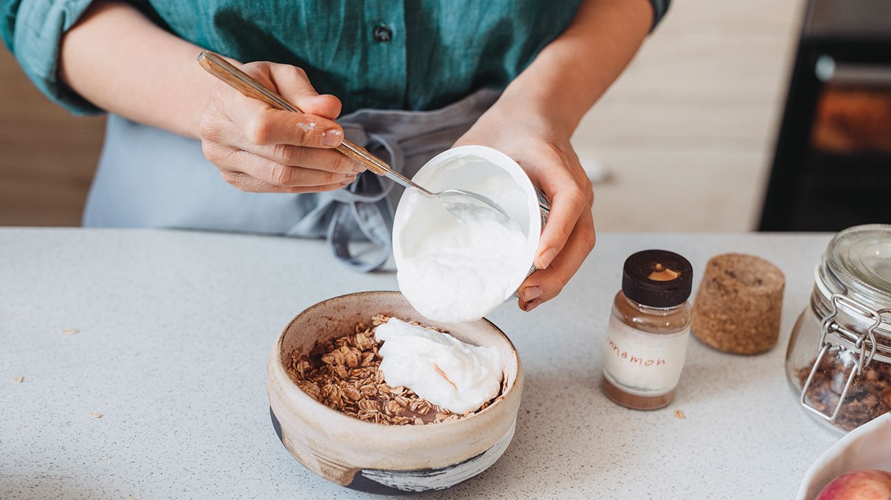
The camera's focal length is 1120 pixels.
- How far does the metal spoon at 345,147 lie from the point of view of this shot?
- 23.5 in
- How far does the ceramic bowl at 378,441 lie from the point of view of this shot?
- 21.8 in
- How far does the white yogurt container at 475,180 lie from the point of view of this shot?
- 25.4 in
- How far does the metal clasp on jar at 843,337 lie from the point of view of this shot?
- 24.9 in
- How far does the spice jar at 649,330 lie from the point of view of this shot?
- 25.3 in
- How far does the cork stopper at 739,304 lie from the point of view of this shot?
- 27.8 in
